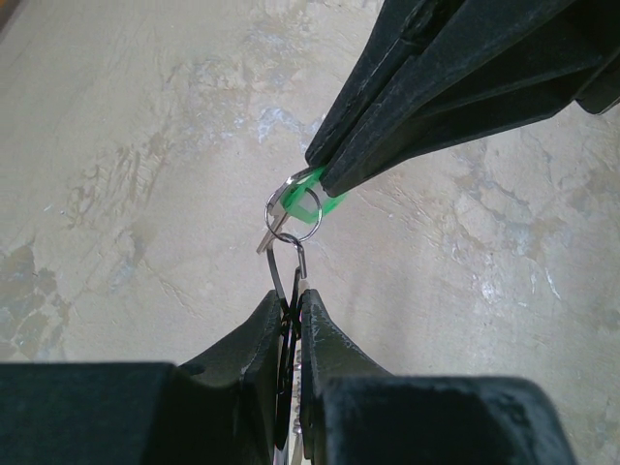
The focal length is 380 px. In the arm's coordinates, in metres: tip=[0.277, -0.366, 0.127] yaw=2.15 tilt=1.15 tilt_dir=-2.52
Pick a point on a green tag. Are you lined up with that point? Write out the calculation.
Green tag: at (300, 205)
Spot straight below the gripper: (313, 323)
Offset right in the picture ≈ 0.006 m (as if seen from straight overhead; perspective puts the point's pixel left of the landing spot)
Offset up in the picture ≈ 0.026 m
Picture right, in the arm's axes = (cos(yaw), sin(yaw)) = (cos(2.15), sin(2.15)) = (-0.547, 0.837)
Picture up, in the arm's axes = (-sin(yaw), cos(yaw)) = (-0.837, -0.547)
Move = offset right × picture right + offset up × picture up = 0.006 × (-0.547, 0.837) + 0.026 × (-0.837, -0.547) = (-0.025, -0.009) m
Target = tip + move = (0.277, -0.366) + (-0.025, -0.009) = (0.252, -0.375) m
Length of the move = √((-0.025)² + (-0.009)²) = 0.027 m
Lined up (within 0.02 m)? 0.027 ≥ 0.02, so no
